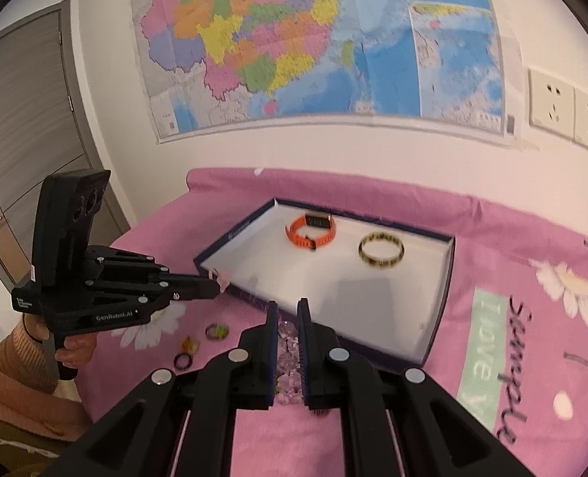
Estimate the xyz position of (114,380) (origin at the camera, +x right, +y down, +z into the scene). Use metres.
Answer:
(-0.212, 0.167, 0.197)

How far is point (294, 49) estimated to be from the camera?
337 millimetres

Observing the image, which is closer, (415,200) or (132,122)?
(415,200)

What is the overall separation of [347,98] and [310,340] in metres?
0.386

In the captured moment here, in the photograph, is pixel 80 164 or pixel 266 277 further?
pixel 80 164

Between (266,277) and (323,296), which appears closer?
(323,296)

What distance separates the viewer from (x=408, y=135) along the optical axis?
33.3 centimetres

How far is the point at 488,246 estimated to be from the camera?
30.8 centimetres

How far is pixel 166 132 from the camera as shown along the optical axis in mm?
667

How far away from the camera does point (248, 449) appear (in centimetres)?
14.3

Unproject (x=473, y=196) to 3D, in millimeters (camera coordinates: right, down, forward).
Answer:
(286, -69, 313)

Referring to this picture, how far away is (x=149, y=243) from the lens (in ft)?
1.434

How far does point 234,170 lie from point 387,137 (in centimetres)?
36.6

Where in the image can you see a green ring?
(217, 331)

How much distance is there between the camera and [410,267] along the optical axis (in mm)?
283

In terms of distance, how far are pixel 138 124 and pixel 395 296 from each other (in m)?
1.004

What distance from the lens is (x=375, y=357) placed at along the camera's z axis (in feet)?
0.608

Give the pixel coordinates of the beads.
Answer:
(286,355)

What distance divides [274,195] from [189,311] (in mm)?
318
